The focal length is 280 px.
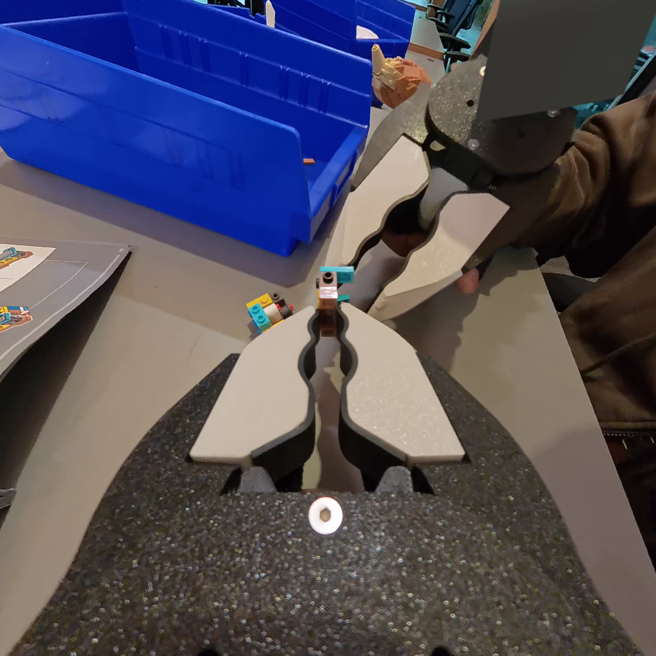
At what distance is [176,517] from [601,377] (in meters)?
0.34

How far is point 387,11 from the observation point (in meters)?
0.66

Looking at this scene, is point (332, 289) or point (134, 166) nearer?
point (332, 289)

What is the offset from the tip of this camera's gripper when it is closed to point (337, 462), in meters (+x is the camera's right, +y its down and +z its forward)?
(0.006, 0.085, 0.011)

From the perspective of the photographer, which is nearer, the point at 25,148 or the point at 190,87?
the point at 25,148

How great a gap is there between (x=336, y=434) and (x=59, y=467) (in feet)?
0.45

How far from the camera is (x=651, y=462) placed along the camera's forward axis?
0.20 meters

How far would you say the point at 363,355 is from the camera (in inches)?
3.70

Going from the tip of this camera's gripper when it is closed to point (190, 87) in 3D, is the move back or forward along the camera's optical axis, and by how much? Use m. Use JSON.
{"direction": "forward", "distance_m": 0.185}

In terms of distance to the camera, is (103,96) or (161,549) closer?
(161,549)

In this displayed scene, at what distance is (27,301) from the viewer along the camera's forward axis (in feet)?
0.51

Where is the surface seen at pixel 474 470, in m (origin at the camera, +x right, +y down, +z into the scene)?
(0.032, 0.032, 0.061)

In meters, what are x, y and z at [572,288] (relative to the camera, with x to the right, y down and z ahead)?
(0.376, -0.061, 0.424)

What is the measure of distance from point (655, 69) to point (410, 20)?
0.52 metres

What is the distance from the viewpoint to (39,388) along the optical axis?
0.15 meters

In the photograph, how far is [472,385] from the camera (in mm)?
202

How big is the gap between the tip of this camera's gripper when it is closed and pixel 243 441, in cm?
8.8

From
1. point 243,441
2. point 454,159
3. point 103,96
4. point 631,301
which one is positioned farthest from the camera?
point 631,301

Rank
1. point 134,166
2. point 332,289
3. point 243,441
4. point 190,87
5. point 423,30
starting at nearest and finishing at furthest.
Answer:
point 243,441 → point 332,289 → point 134,166 → point 190,87 → point 423,30

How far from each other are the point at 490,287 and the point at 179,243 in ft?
0.94

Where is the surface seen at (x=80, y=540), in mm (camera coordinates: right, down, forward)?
(-106, 91, 119)

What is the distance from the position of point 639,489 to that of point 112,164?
0.47 meters

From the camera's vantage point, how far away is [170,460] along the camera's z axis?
0.06 meters

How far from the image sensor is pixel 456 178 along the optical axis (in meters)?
0.16

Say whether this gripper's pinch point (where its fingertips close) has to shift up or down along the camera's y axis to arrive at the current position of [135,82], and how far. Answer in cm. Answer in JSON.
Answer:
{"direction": "up", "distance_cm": 13.1}

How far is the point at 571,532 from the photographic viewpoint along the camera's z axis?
0.514 feet

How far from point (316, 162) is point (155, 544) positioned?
0.39 meters
